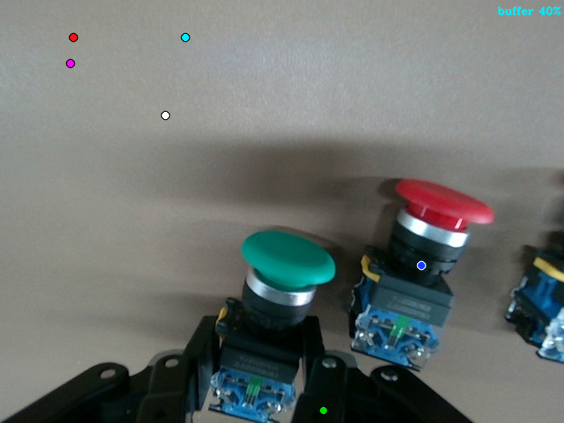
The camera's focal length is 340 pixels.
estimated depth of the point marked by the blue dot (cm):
14.1
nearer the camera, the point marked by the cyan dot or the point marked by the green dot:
point marked by the green dot
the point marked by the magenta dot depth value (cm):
16.1
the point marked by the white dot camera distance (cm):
16.2
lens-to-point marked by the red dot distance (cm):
15.8
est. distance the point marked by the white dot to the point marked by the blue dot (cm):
13.4
